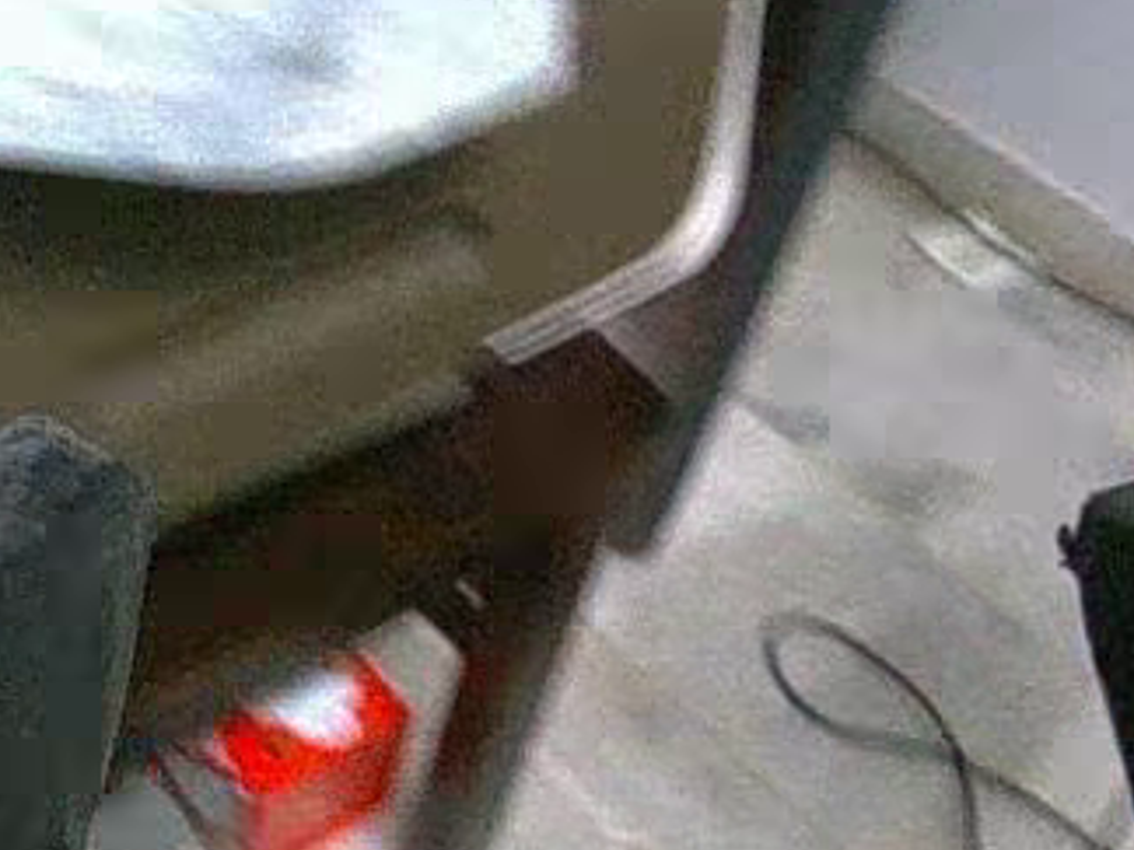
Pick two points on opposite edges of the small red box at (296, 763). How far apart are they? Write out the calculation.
Actual size ≈ 14.4 cm
Edge pixels: (199, 828), (398, 697)
Size in pixels = √((398 − 199)² + (828 − 697)²) = 238 px
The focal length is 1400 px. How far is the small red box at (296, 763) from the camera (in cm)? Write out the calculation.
Depth = focal length × actual size ÷ size in pixels = 1400 × 14.4 ÷ 238 = 84.7 cm
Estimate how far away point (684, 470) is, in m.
1.016
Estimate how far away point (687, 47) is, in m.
0.422
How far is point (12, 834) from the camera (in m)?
0.075
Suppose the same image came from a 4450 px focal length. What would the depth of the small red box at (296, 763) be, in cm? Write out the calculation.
Depth = focal length × actual size ÷ size in pixels = 4450 × 14.4 ÷ 238 = 269.2 cm
